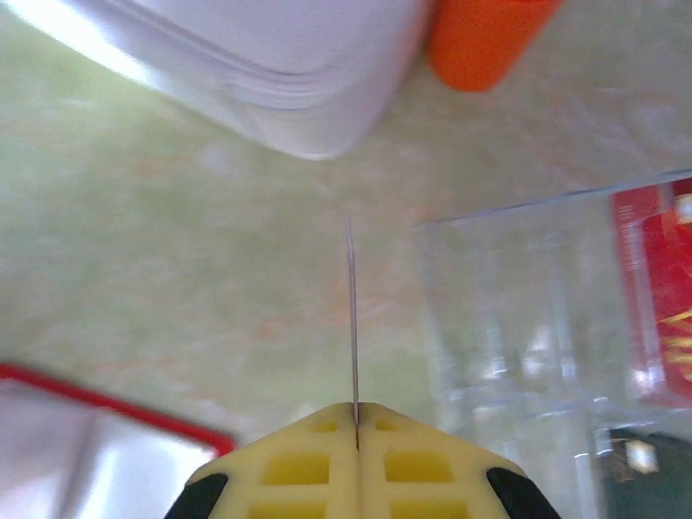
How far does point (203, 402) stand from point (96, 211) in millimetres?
134

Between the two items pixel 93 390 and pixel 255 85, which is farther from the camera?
pixel 93 390

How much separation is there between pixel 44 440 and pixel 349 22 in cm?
29.1

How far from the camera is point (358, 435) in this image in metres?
0.07

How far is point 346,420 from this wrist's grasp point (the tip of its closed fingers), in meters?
0.01

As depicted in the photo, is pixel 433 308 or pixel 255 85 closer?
pixel 255 85

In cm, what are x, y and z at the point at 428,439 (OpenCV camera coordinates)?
(1.4, 3.1, 7.3)

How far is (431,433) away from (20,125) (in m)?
0.31

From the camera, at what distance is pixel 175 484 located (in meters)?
0.25

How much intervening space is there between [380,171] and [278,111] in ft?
0.30

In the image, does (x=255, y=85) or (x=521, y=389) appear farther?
(x=521, y=389)

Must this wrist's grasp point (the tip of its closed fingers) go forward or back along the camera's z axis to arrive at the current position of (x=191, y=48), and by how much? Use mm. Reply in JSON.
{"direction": "forward", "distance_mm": 72}

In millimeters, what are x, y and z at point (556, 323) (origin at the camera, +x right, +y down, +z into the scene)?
(122, 38, 247)

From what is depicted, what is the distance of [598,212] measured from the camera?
0.25 meters

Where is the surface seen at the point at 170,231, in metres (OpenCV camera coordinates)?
(-0.108, -0.017, 0.254)

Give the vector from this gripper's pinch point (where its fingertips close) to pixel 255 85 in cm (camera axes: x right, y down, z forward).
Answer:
(-3.9, -10.5, 7.3)

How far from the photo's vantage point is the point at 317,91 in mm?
166

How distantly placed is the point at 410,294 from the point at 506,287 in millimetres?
57

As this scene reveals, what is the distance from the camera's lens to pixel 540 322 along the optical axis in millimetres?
248

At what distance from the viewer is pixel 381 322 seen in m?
0.25

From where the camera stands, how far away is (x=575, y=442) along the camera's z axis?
0.806ft

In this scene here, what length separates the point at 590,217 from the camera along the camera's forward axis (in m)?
0.25

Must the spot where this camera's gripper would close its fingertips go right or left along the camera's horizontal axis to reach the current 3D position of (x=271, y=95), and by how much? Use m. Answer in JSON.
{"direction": "left", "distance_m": 0.032}

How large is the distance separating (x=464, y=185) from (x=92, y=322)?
240mm

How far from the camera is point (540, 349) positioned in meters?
0.25
